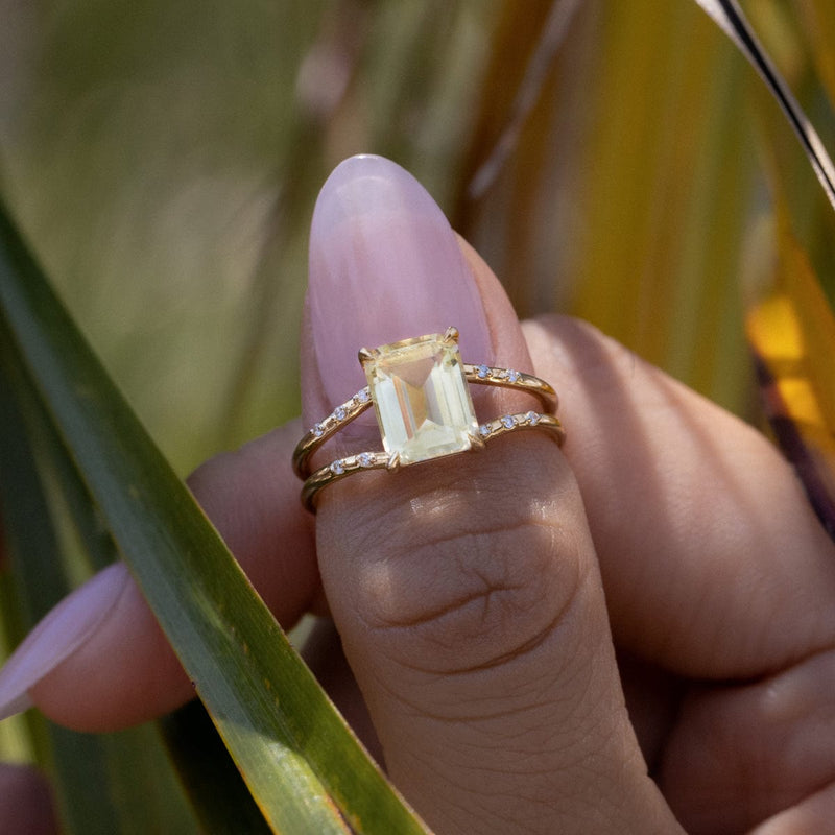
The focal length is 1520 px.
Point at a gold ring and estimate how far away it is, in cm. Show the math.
Position in the image: (421, 409)
Edges: (295, 447), (544, 380)
Apparent span = √((544 − 295)² + (447 − 380)²) = 258 px
Real span ≈ 1.8 cm
Distance from the camera = focal length × real span / apparent span = 1520 × 1.8 / 258 = 10.6 cm
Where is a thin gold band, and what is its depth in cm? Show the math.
Position in the image: (386, 462)
Edges: (303, 485), (553, 414)
Apparent span = √((553 − 303)² + (485 − 414)²) = 260 px
Real span ≈ 1.9 cm
Distance from the camera = focal length × real span / apparent span = 1520 × 1.9 / 260 = 11.1 cm
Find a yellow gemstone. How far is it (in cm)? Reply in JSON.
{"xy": [421, 398], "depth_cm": 10.7}
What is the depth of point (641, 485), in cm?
13.8
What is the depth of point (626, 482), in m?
0.14
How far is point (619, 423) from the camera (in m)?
0.14
